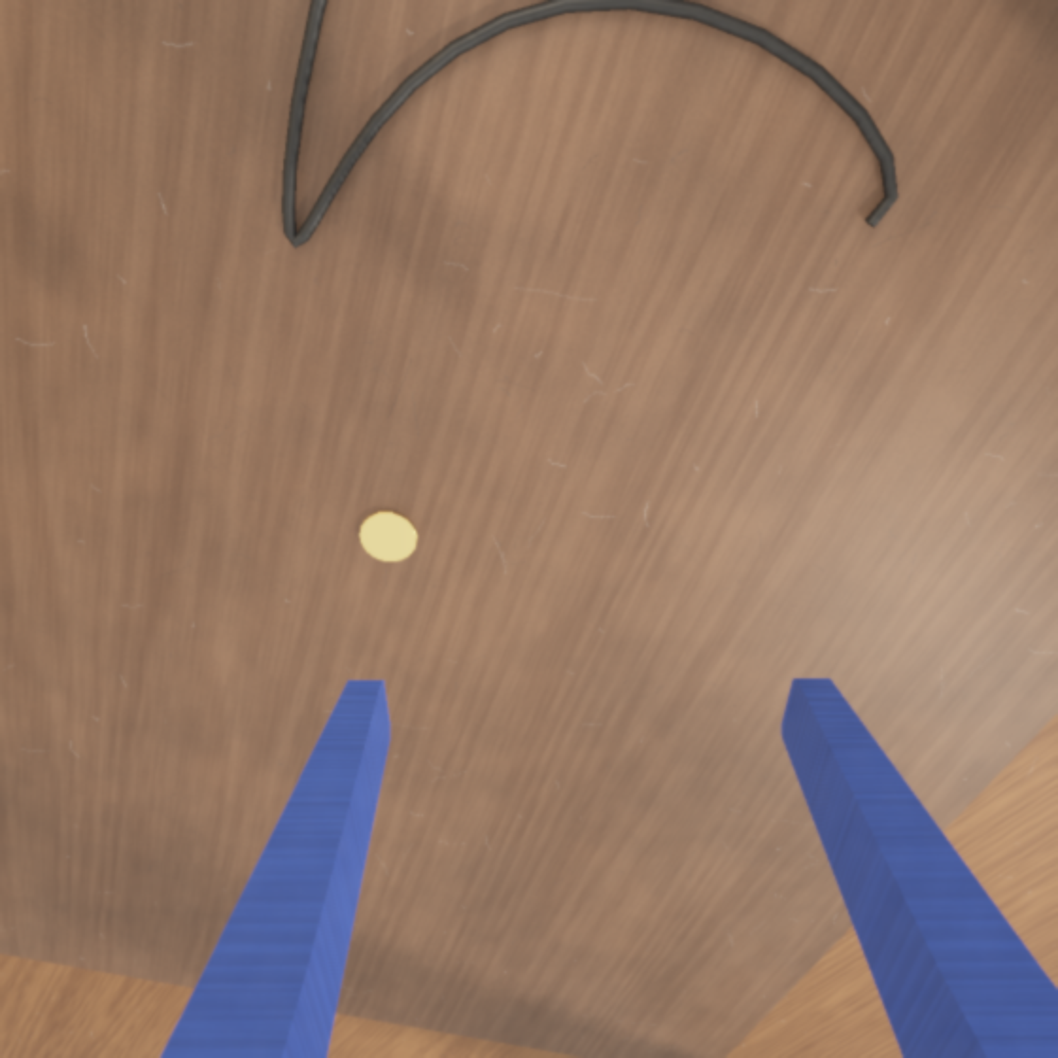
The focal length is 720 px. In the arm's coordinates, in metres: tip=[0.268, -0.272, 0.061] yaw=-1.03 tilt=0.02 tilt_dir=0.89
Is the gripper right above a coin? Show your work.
Coin: pixel (388, 535)
Where the gripper would land: (568, 510)
Error right in the picture ≈ -0.060 m
Error up in the picture ≈ -0.008 m
Picture right, in the arm's axes = (cos(yaw), sin(yaw)) = (cos(-1.03), sin(-1.03)) = (0.515, -0.857)
Picture up, in the arm's axes = (-sin(yaw), cos(yaw)) = (0.857, 0.515)
Move = error right · picture right + error up · picture up = -0.060 · (0.515, -0.857) + (-0.008) · (0.857, 0.515) = (-0.038, 0.047) m
Target = tip + move = (0.268, -0.272) + (-0.038, 0.047) = (0.230, -0.225) m
Length of the move = √((-0.038)² + 0.047²) = 0.060 m
Lined up (within 0.02 m)? 0.060 ≥ 0.02, so no
